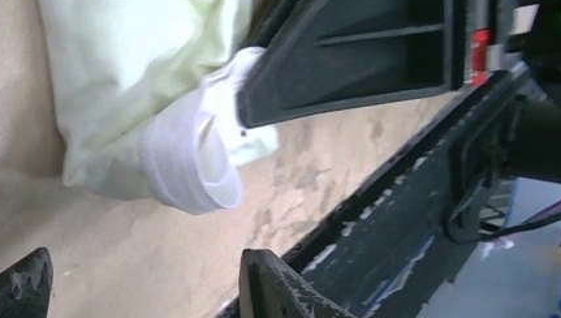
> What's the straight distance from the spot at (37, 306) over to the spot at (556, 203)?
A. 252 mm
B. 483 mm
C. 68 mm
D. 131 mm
B
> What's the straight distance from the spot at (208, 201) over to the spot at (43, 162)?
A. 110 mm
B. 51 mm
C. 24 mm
B
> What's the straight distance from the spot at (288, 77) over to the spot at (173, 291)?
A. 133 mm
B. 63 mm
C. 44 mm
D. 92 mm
D
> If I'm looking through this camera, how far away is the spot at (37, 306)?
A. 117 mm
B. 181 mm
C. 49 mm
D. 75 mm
A
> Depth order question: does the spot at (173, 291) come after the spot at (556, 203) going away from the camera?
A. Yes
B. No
B
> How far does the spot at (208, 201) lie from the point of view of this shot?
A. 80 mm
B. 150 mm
B
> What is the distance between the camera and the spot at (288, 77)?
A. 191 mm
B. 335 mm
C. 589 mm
A
